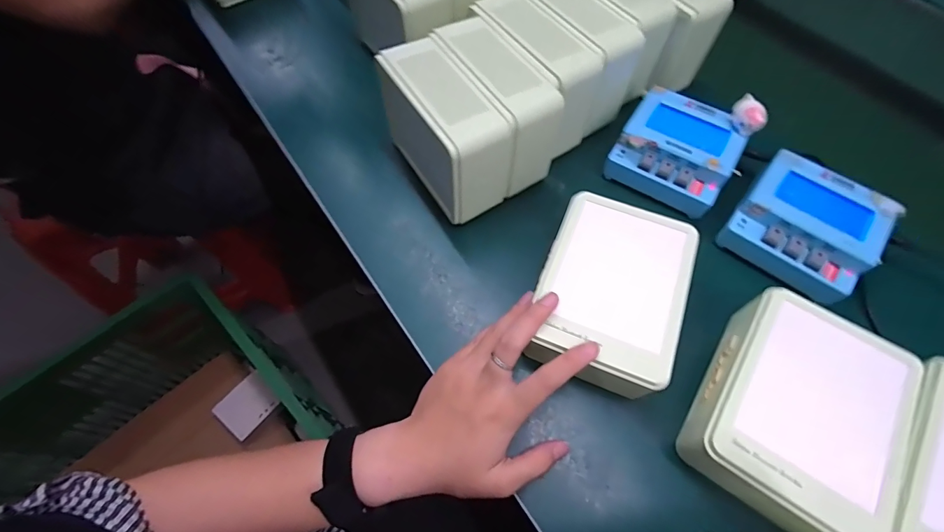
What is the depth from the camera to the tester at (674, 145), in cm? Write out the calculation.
Edges: (748, 94), (674, 209)
Physical size across the view ≈ 13.3 cm
Size in pixels = sqrt((748 - 674)^2 + (209 - 94)^2) = 137 px
Focal length ≈ 410 px
Depth = focal length * physical size / size in pixels = 410 * 13.3 / 137 = 39.8 cm
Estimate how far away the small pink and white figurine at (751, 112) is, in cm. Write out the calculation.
Edges: (736, 101), (761, 129)
Physical size across the view ≈ 3.4 cm
Size in pixels = sqrt((761 - 736)^2 + (129 - 101)^2) = 38 px
Depth = focal length * physical size / size in pixels = 410 * 3.4 / 38 = 36.7 cm
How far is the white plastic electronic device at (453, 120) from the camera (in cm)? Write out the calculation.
Edges: (391, 47), (502, 202)
Physical size across the view ≈ 17.4 cm
Size in pixels = sqrt((502 - 391)^2 + (202 - 47)^2) = 191 px
Depth = focal length * physical size / size in pixels = 410 * 17.4 / 191 = 37.4 cm
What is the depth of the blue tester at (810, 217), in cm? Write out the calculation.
Edges: (750, 188), (881, 262)
Physical size across the view ≈ 13.2 cm
Size in pixels = sqrt((881 - 750)^2 + (262 - 188)^2) = 150 px
Depth = focal length * physical size / size in pixels = 410 * 13.2 / 150 = 36.1 cm
